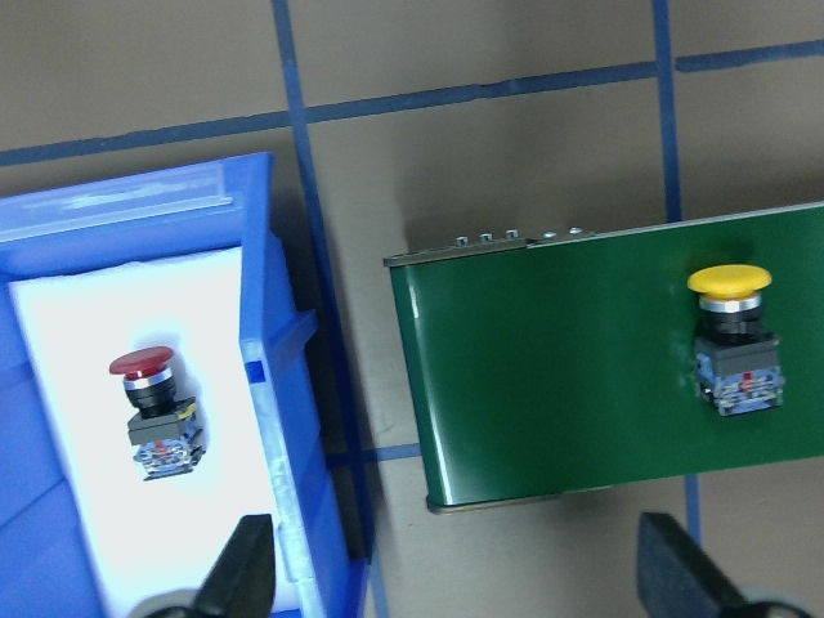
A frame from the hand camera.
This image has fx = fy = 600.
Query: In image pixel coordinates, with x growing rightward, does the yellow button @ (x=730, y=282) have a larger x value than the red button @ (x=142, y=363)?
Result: yes
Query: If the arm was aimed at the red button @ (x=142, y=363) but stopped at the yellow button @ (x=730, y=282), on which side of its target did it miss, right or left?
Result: right
